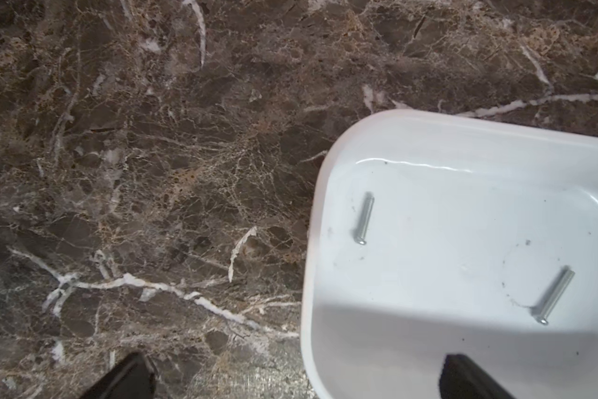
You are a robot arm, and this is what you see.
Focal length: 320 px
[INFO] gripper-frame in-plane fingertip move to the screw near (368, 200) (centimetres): right by 5.3, then down by 2.3
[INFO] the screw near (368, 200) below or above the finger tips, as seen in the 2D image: above
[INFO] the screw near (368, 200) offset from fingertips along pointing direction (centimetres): 14.3
